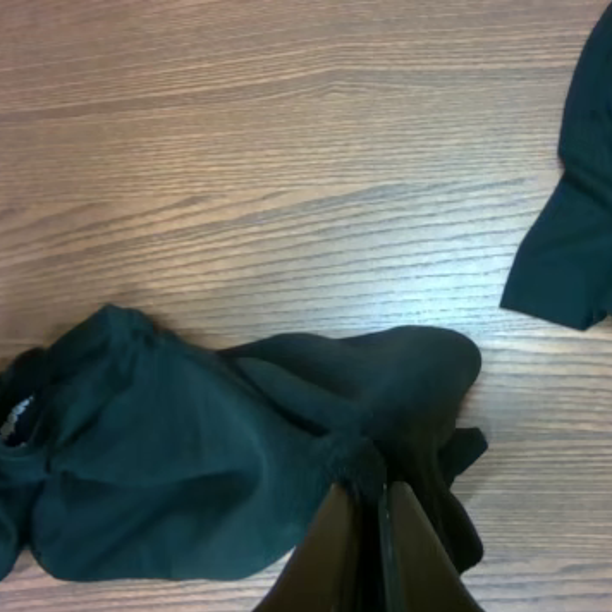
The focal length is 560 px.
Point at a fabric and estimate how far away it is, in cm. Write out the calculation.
Position in the image: (157, 470)
Endpoints: (174, 335), (181, 578)
Size in pixels = sqrt((181 - 174)^2 + (578 - 335)^2) = 243 px
Actual size ≈ 17.8 cm
Distance = focal length * actual size / size in pixels = 560 * 17.8 / 243 = 41.0 cm
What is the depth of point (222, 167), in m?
0.473
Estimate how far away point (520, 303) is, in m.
0.418
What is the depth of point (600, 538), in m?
0.394
